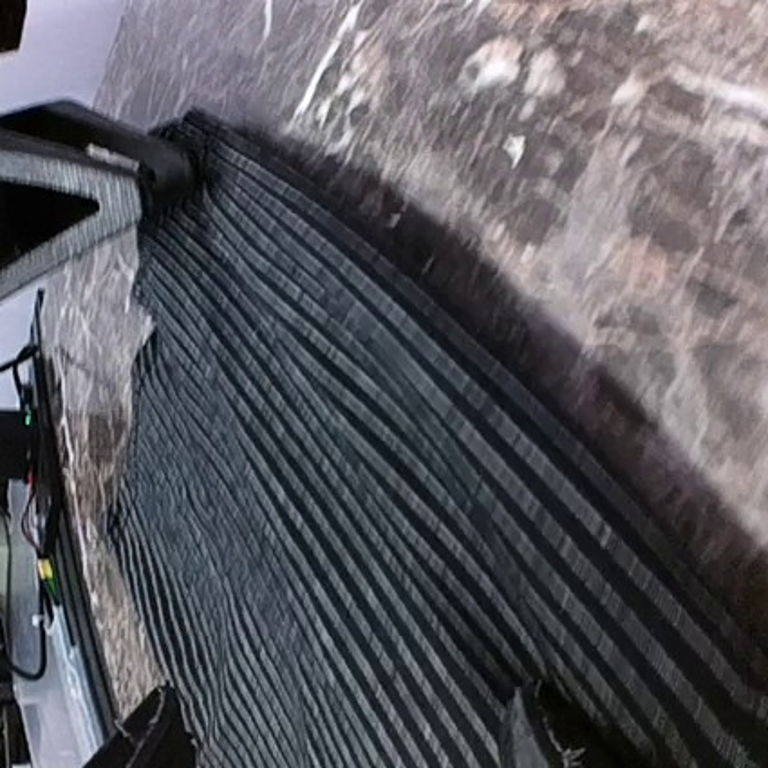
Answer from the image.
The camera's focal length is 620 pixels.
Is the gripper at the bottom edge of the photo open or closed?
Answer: Open, with its tips apart
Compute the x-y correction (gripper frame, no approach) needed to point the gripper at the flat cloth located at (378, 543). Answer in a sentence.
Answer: Translate 0.6cm to the right and 1.6cm up.
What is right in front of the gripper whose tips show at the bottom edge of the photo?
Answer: A dark striped piece of fabric is right in front of the gripper's tips.
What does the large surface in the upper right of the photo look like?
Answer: It is a brown and grey surface with a marble-like pattern and pale veins.
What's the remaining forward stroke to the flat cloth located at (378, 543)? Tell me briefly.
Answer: 3.7cm ahead.
